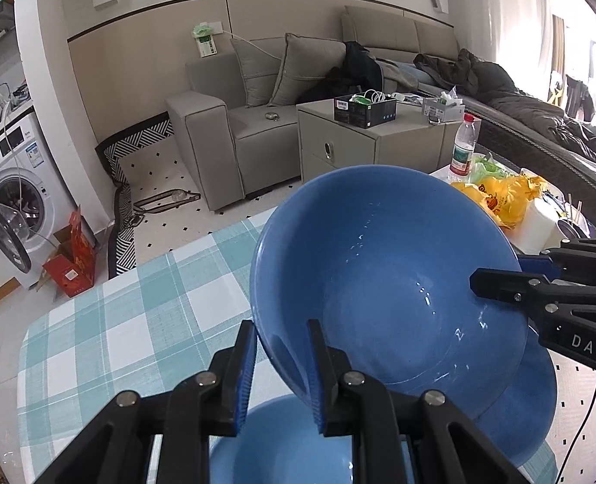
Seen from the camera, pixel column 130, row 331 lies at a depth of 322 millimetres.
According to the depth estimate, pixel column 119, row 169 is 1471 millimetres from the camera.
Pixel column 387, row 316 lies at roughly 186 millimetres from the camera.
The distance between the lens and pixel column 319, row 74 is 1276 millimetres.
